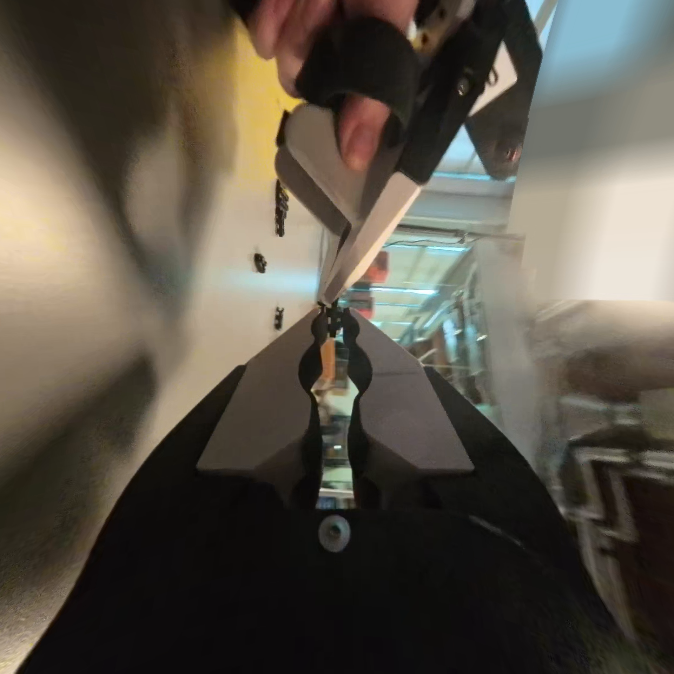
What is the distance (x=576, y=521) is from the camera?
2.473 meters

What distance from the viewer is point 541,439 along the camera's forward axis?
108.52 inches

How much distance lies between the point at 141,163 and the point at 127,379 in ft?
0.202

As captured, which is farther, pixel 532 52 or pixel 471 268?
pixel 471 268

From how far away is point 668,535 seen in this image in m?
2.016

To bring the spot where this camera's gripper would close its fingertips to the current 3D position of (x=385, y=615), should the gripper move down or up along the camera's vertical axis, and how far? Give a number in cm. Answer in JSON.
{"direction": "down", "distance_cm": 5.4}

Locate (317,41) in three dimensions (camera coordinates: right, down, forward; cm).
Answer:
(-0.7, -11.2, 10.7)

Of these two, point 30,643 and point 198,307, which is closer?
point 30,643

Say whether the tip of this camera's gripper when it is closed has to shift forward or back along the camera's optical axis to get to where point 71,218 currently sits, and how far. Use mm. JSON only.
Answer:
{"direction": "back", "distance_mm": 92}

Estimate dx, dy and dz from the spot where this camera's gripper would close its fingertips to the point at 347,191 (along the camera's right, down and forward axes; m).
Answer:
(0.005, -0.049, -0.032)

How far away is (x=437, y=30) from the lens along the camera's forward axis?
128mm

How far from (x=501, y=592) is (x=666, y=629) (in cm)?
353.2

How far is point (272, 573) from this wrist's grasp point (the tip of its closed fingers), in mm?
120

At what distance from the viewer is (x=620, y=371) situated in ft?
7.528

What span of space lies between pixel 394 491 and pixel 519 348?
3.589 meters

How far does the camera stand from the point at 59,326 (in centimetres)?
6.0

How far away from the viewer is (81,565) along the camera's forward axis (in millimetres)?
69

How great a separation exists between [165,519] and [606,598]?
3607mm

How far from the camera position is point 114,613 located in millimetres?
41

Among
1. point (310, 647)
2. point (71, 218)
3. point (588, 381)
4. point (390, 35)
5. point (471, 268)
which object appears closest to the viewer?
point (310, 647)

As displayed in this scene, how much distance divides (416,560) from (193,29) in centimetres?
16.9

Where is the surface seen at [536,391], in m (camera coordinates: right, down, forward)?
(2.059, 0.559, 2.912)

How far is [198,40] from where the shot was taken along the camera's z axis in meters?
0.104

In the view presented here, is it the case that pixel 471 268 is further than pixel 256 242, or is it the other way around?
pixel 471 268

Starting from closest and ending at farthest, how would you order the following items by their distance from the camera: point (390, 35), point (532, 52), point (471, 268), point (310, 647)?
point (310, 647) → point (390, 35) → point (532, 52) → point (471, 268)

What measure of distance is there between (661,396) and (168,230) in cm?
278.9

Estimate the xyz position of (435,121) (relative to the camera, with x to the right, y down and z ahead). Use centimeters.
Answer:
(3.9, -8.5, 11.1)
